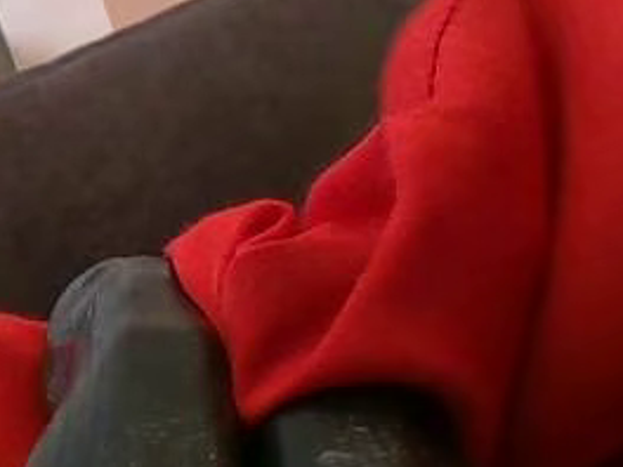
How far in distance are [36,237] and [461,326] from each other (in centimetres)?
49.3

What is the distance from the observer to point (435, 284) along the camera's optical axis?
0.222 feet

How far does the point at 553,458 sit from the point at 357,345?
0.059 ft

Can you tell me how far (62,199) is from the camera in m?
0.537

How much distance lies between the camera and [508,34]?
7.9cm

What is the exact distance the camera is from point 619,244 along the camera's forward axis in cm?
7.2

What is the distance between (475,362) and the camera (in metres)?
0.068

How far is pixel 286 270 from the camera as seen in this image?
6.9cm

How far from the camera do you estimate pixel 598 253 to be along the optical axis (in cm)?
7.2

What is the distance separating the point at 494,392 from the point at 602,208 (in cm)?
1.6

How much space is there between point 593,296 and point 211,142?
19.49 inches

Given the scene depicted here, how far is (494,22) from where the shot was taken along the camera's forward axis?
0.079 m

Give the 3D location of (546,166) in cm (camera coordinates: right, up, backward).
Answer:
(1.7, 0.5, -7.5)

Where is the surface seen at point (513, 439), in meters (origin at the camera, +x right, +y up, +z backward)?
(0.014, -0.015, -0.071)

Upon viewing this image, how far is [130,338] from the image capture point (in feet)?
0.214

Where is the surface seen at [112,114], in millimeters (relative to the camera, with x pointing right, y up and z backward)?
(-116, 70, -552)
